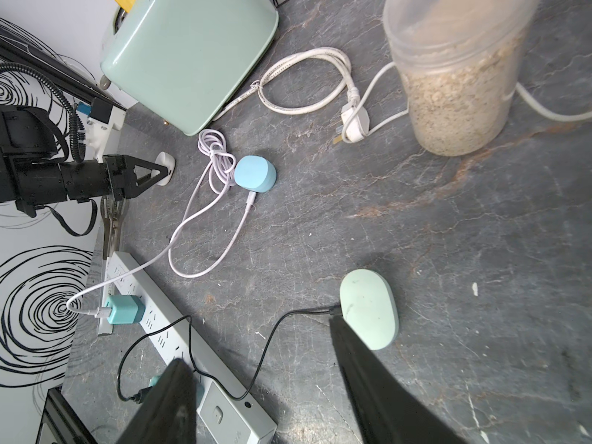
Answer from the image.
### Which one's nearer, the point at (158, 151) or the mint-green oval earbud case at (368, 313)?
mint-green oval earbud case at (368, 313)

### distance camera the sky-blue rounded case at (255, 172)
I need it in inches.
13

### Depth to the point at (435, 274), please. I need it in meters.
0.24

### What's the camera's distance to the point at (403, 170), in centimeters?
28

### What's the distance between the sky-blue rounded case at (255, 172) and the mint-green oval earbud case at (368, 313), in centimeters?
21

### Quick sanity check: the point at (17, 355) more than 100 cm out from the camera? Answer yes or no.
No

